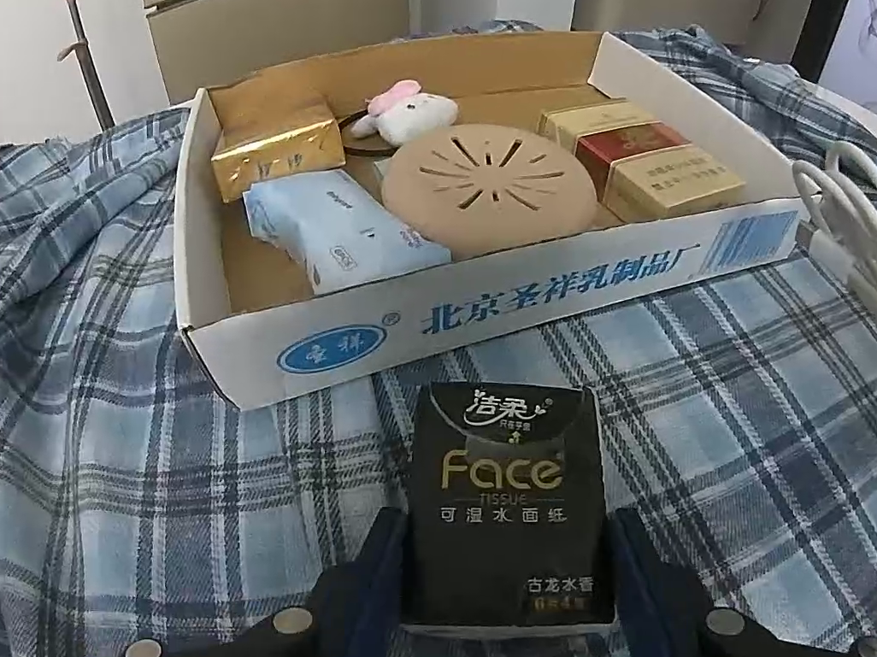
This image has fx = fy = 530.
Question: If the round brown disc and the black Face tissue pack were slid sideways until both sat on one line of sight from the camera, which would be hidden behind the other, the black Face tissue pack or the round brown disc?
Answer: the round brown disc

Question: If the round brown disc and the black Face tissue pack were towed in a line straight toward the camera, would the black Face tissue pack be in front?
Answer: yes

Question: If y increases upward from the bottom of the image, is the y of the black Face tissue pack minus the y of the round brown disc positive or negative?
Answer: negative

